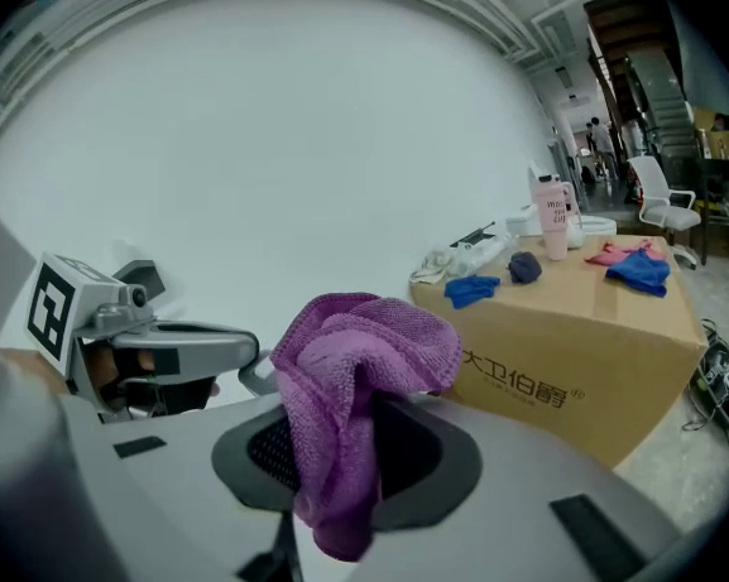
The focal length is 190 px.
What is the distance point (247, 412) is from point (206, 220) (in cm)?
55.8

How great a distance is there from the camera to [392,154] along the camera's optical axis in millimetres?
621

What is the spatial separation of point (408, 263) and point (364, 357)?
0.656 m

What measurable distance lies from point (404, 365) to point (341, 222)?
553 mm

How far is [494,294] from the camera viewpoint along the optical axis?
1.461 feet

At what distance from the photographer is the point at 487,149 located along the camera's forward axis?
2.862ft

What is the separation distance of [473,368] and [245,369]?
0.659m

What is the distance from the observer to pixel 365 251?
621mm

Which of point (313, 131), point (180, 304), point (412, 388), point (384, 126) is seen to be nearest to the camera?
point (412, 388)

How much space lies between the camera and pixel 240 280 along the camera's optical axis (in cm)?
46.5

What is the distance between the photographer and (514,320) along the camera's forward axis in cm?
37.9

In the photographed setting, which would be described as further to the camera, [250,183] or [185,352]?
[250,183]

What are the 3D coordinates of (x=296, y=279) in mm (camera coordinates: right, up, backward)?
(-199, 34, -534)

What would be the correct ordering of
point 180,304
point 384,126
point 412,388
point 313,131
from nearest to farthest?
point 412,388 < point 180,304 < point 313,131 < point 384,126

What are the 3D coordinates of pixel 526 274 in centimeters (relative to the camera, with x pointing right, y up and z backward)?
(42.4, 4.5, -42.0)

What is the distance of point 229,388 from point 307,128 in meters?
0.855

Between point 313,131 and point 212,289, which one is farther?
point 313,131

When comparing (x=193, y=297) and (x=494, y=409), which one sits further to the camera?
(x=494, y=409)

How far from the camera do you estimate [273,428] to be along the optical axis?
0.058 meters

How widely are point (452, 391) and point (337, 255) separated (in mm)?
746

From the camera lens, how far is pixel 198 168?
1.204 ft

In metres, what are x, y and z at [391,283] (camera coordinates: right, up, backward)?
(0.095, 0.027, -0.679)

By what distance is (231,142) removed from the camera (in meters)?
0.394
